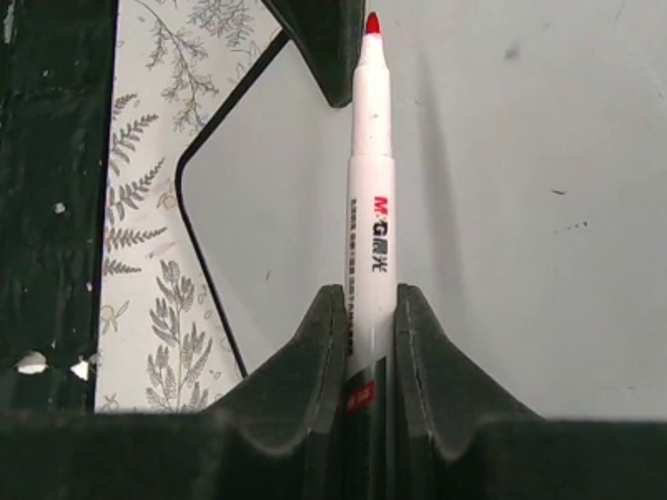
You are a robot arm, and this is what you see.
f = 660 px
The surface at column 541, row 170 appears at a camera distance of 17 centimetres.
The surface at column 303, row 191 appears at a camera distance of 27 centimetres.
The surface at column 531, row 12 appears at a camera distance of 17 centimetres.
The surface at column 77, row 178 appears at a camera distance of 40 centimetres.
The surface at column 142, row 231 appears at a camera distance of 39 centimetres.
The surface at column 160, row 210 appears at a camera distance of 40 centimetres.
